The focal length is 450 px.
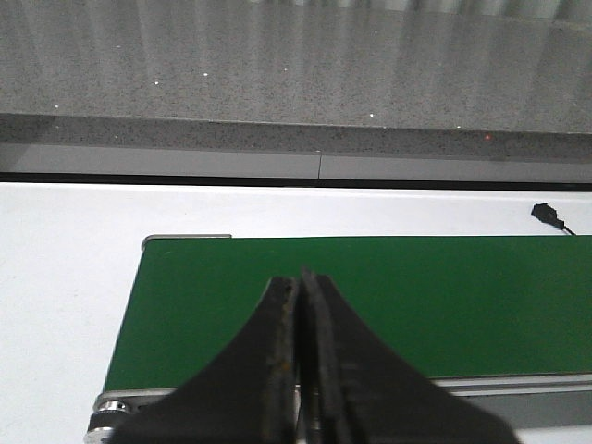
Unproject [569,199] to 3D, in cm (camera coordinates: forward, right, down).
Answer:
(63.2, 37.6, -0.3)

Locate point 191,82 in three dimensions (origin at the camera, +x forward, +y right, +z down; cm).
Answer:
(64.6, -14.9, -16.8)

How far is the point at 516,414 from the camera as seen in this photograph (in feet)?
1.140

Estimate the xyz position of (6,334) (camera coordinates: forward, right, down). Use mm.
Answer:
(401, -254, 116)

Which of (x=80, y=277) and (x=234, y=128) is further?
(x=234, y=128)

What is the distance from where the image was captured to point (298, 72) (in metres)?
0.707

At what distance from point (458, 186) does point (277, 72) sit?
1.045 feet

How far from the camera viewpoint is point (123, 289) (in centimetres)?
45.1

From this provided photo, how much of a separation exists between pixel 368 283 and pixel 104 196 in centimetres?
36.7

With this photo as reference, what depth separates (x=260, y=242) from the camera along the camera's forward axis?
0.418 m

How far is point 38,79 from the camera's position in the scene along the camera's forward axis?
24.51 inches

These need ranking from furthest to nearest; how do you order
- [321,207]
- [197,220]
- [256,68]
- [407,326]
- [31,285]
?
[256,68], [321,207], [197,220], [31,285], [407,326]

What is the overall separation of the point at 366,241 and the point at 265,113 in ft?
0.790

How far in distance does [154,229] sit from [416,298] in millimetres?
310

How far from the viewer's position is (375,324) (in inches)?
13.74

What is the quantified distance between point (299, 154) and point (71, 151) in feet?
0.941

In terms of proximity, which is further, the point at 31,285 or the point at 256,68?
the point at 256,68

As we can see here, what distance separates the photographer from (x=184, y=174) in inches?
23.87

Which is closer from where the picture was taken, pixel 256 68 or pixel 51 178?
pixel 51 178

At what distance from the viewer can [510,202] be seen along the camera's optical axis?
2.027 ft

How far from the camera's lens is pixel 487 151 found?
0.598m

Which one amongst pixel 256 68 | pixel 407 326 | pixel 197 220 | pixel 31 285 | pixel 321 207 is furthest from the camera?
pixel 256 68

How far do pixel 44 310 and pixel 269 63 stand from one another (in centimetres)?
48.7
